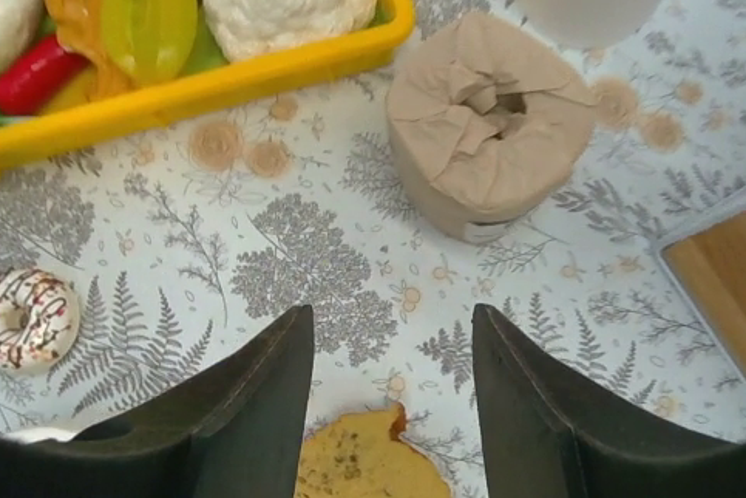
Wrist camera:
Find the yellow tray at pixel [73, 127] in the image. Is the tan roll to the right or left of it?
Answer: right
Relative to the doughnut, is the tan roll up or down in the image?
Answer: up
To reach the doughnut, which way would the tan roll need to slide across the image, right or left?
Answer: left
